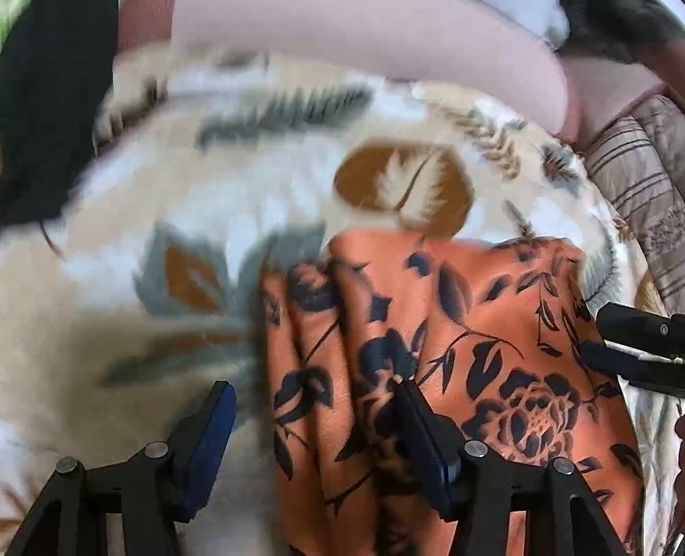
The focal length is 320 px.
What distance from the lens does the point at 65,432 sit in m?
0.098

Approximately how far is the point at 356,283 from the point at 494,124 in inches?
16.13

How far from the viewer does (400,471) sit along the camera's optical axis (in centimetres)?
9.2

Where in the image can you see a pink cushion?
(340,25)

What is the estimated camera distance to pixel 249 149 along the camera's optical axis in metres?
0.242

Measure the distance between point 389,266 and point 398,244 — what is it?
1.3 centimetres

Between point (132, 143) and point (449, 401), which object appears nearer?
point (449, 401)

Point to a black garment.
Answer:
[47,104]

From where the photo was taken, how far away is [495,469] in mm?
65

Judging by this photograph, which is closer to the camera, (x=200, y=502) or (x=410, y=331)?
(x=200, y=502)

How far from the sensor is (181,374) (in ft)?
0.448

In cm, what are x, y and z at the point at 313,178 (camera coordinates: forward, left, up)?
(23.9, 2.1, 7.7)

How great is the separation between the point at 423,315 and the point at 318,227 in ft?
0.358

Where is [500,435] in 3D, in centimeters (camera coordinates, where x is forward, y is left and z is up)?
(10.9, -6.7, -6.3)

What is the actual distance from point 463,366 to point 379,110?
11.41 inches

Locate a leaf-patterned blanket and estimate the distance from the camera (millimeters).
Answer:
(79, 312), 134 millimeters

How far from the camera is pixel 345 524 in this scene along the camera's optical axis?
86mm

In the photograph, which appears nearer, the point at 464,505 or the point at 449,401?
the point at 464,505

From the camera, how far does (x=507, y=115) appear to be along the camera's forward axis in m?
0.401

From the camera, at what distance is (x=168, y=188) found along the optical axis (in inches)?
7.87
